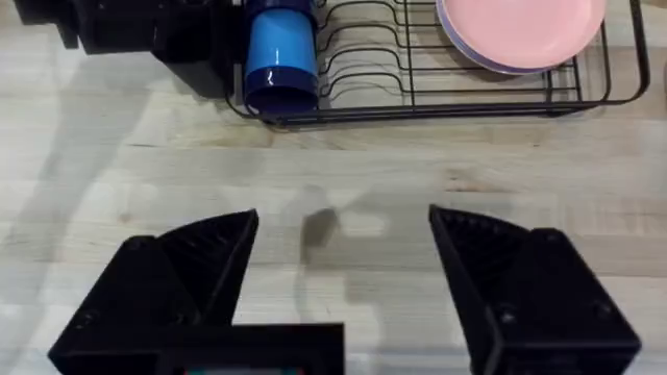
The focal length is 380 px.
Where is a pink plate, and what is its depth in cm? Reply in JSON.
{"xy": [521, 32], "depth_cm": 40.7}
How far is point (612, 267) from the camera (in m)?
0.415
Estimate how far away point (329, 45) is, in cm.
45.1
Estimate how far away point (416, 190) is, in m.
0.429
